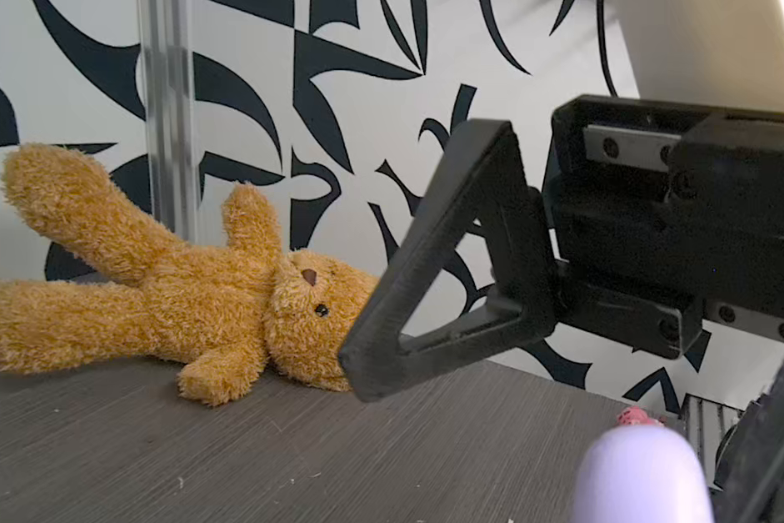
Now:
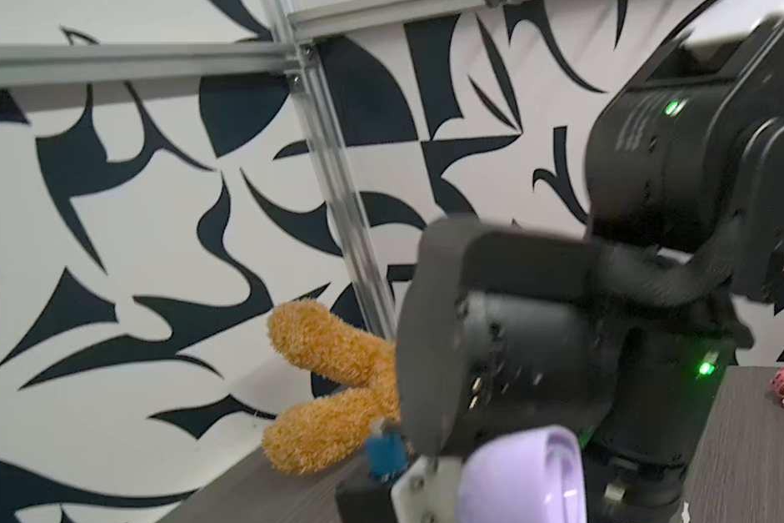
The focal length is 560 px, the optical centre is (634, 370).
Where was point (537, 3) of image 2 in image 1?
out of view
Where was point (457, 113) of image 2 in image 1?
[352, 19]
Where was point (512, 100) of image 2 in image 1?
[423, 35]
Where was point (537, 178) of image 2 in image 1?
[427, 128]
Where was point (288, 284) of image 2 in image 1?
[51, 122]
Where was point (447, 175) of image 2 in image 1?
[318, 81]
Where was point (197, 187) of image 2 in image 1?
out of view
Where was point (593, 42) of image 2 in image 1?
[529, 18]
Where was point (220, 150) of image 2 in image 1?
out of view
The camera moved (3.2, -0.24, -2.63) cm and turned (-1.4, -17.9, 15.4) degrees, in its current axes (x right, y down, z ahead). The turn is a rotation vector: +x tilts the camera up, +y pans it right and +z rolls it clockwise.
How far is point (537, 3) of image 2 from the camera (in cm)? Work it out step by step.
Match in image 1: out of view, so can't triangulate
Depth: about 68.0 cm
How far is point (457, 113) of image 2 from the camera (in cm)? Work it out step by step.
Match in image 1: (352, 19)
Lens distortion: small, but non-square pixels can throw off triangulation
Depth: about 76.6 cm
